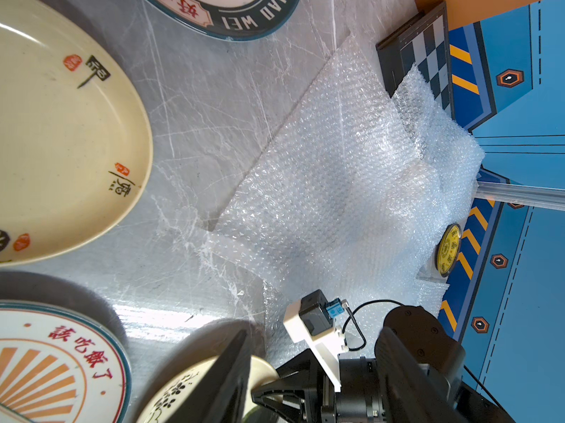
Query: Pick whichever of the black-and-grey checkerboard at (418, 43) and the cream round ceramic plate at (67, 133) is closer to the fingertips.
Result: The cream round ceramic plate.
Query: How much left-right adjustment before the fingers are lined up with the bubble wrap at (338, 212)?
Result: Right 3.5 centimetres.
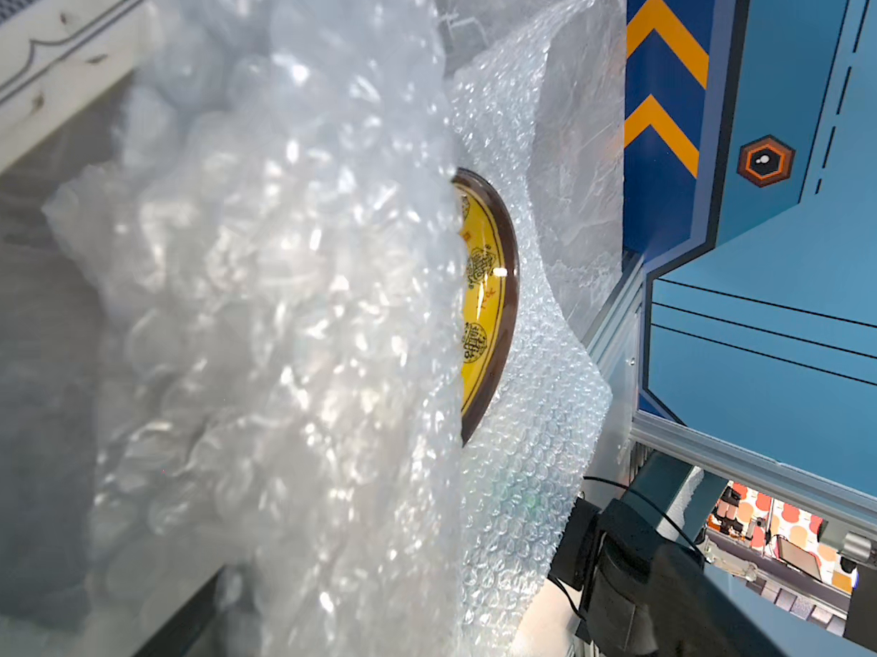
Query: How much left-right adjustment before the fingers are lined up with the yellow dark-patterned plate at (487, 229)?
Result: Right 1.4 centimetres.
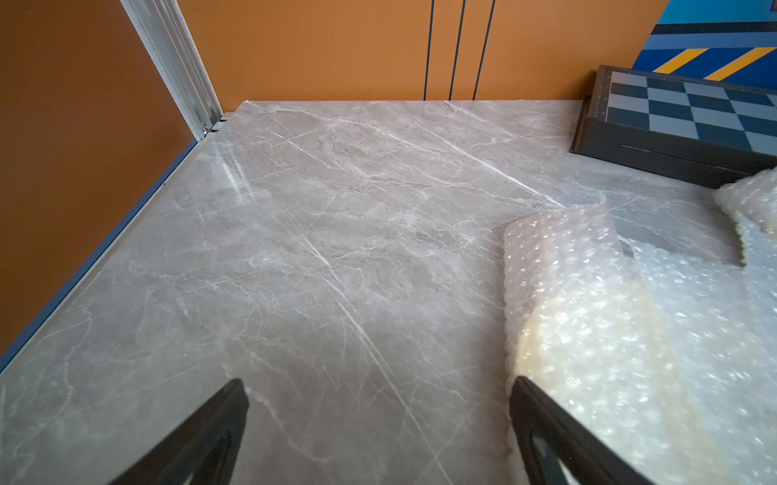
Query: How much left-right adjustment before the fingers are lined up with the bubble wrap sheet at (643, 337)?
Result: Right 12.2 centimetres.
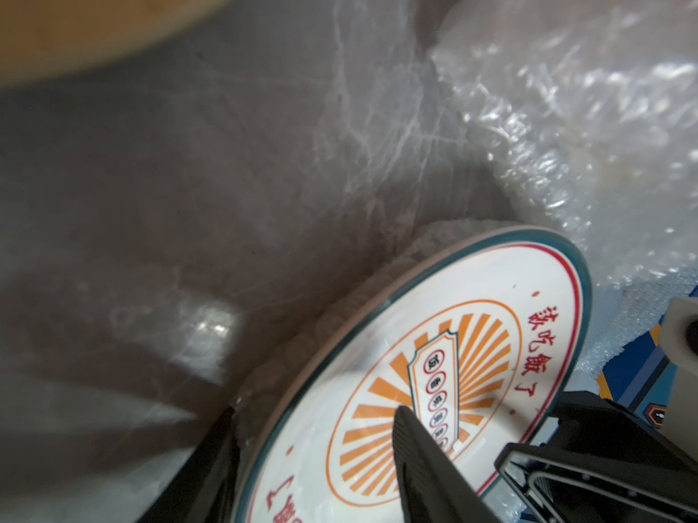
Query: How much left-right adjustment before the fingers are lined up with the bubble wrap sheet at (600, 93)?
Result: Right 6.2 centimetres.
